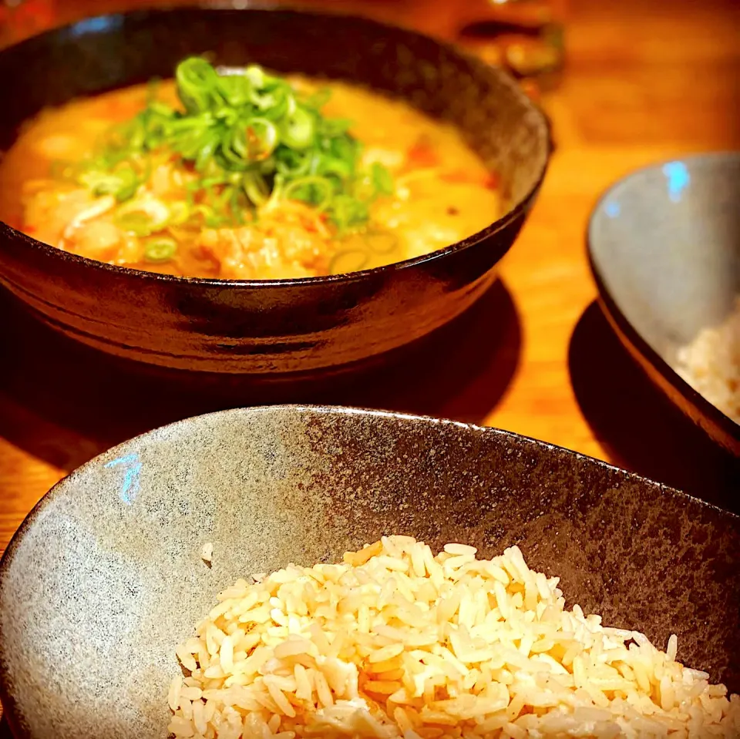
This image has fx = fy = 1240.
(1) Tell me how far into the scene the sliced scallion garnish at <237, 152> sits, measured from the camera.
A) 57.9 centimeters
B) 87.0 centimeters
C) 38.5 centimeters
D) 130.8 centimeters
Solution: C
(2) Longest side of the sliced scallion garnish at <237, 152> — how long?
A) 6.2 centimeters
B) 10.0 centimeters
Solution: B
